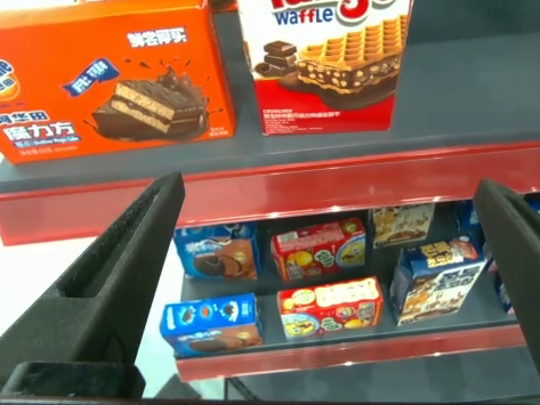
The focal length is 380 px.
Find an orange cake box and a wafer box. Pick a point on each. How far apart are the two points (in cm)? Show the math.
Orange cake box: at (94, 92), depth: about 22.3 cm
Wafer box: at (327, 57), depth: about 21.6 cm
Offset across the image: about 13.8 cm
Depth offset = 22.3 - 21.6 = 0.7 cm
Total distance = sqrt(offset across the image^2 + depth offset^2) = sqrt(13.8^2 + 0.7^2) = 13.8 cm
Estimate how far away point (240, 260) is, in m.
0.56
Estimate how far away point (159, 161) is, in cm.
24.9
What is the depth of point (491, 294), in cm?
56.4
